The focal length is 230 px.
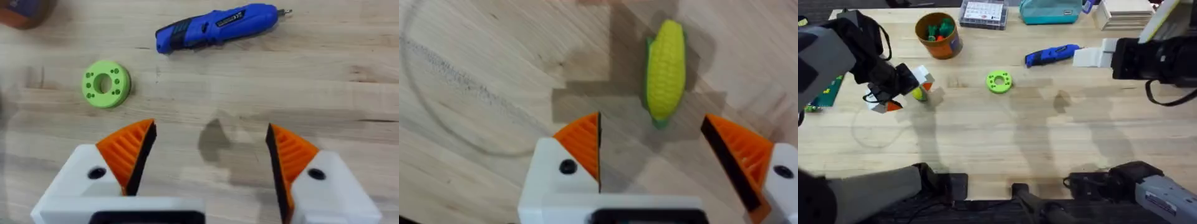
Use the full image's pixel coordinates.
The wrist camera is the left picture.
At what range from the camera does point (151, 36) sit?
1.407 feet

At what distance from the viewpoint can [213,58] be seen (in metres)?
0.403

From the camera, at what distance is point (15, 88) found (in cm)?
47.3

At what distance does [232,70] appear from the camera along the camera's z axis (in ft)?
1.297

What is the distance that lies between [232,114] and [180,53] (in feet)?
0.477

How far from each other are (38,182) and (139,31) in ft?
1.160

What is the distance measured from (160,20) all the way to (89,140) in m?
0.263

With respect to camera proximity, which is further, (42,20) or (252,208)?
(42,20)

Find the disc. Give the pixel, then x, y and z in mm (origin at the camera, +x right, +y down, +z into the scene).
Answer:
[106,83], at (-180, -48, 432)

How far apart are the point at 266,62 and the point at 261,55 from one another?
0.015m

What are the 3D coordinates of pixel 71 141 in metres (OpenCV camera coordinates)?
(-0.251, 0.062, 0.439)

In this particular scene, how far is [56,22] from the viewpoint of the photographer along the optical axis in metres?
0.470

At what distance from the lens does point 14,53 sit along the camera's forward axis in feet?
1.580

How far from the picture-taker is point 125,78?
410 mm

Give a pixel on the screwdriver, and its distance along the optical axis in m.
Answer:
(214, 28), 0.363 m

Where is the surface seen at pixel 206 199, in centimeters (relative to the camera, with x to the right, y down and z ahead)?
(0.8, 15.3, 38.4)

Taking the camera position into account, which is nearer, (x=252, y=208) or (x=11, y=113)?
(x=252, y=208)

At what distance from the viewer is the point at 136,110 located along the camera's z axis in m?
0.420
